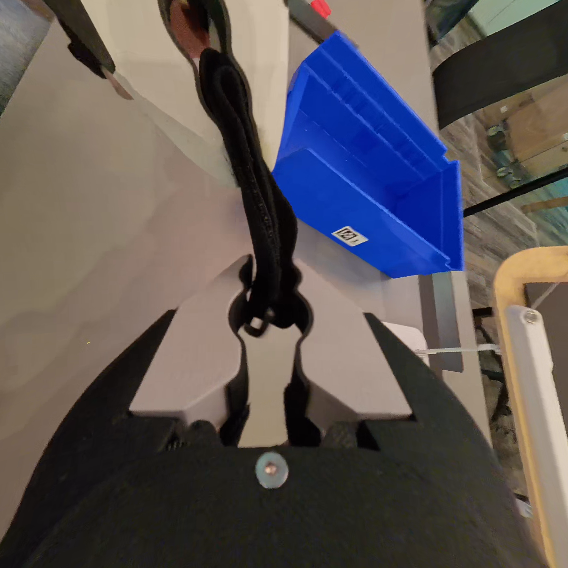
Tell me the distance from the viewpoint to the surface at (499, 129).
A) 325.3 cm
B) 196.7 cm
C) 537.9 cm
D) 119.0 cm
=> A)
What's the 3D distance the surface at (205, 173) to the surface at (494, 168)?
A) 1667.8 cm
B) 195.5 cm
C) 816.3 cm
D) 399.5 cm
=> D)
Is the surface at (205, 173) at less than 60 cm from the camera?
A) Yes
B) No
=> A)
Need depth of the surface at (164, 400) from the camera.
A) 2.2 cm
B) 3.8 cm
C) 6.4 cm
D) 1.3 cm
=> C)
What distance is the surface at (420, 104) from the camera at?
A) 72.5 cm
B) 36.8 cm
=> A)
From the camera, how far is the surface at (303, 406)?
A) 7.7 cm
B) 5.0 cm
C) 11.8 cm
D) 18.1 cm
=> A)
